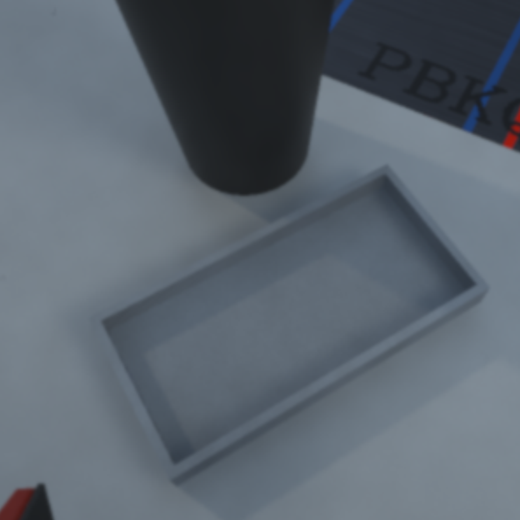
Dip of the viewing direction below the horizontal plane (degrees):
61
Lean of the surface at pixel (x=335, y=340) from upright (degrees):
90
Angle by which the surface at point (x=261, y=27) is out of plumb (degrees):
6
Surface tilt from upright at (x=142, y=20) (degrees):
6
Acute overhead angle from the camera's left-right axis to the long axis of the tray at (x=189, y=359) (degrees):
30
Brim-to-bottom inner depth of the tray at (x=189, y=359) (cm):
0.8
